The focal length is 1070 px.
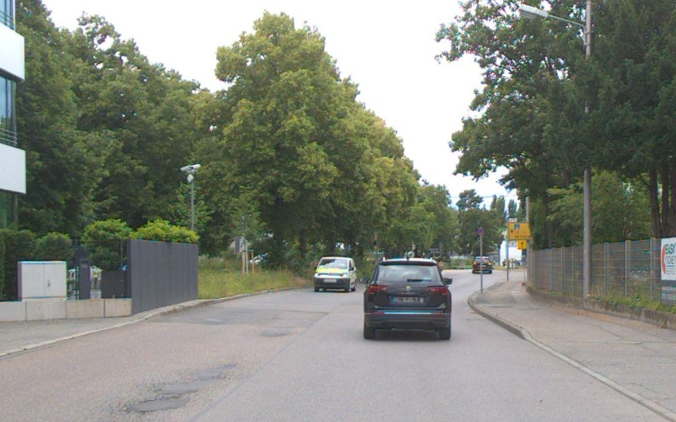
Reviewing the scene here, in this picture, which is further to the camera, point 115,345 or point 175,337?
point 175,337

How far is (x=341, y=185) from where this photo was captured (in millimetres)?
62936

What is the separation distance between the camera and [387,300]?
2076 cm

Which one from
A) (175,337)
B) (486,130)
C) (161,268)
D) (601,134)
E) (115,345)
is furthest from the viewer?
(486,130)

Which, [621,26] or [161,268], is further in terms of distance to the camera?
[161,268]

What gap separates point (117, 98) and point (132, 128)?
1.74 metres

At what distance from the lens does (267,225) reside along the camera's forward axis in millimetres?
66953

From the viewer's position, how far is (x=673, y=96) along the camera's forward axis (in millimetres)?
26364

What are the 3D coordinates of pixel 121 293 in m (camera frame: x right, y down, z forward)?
(-5.73, 2.10, 28.81)

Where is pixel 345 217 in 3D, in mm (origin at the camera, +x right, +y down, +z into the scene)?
(584, 495, 76062)

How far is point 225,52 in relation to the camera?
61912 mm

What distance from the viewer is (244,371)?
51.2 ft

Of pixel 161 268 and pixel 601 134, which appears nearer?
pixel 601 134

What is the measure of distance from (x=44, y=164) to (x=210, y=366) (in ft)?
106

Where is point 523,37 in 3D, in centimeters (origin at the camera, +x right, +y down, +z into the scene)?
(693, -621, 3967)

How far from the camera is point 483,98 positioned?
4462 centimetres

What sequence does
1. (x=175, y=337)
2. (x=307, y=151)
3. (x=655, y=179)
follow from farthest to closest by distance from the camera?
1. (x=307, y=151)
2. (x=655, y=179)
3. (x=175, y=337)

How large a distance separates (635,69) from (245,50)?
38878 millimetres

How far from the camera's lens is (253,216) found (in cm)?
5755

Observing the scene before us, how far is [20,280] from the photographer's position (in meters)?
27.5

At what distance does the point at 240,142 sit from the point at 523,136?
23.2 metres

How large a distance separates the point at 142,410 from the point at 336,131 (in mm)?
51722

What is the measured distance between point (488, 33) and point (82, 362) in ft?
86.4
